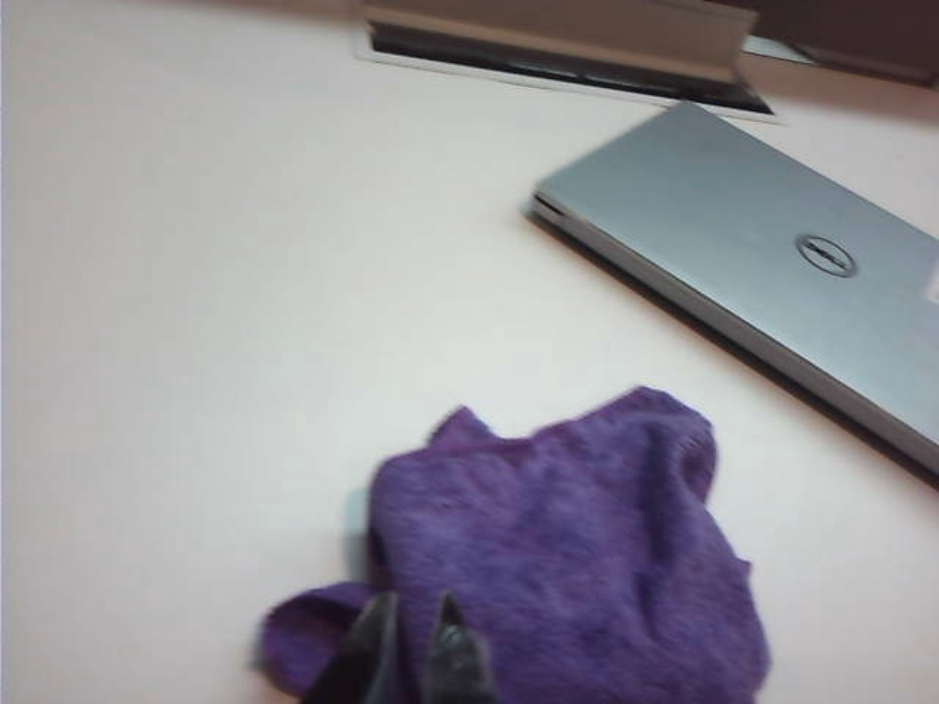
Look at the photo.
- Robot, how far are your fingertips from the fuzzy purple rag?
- Measured from the fingertips, the fuzzy purple rag is 14.9 centimetres away.
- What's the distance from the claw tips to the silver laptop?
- The silver laptop is located 39.5 centimetres from the end effector's fingertips.
